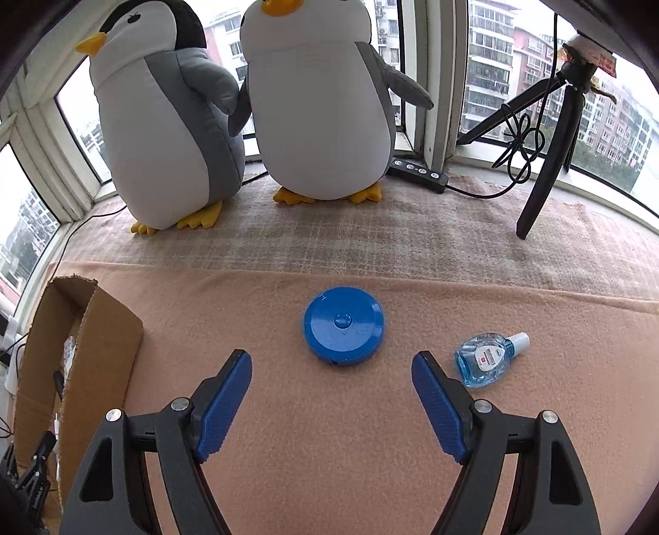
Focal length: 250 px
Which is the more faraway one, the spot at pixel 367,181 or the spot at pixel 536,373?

The spot at pixel 367,181

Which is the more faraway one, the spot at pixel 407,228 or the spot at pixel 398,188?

The spot at pixel 398,188

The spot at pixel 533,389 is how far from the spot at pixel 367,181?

Around 21.1 centimeters

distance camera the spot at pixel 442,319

Around 15.7 centimeters

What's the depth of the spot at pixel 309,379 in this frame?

Around 14.7 centimeters

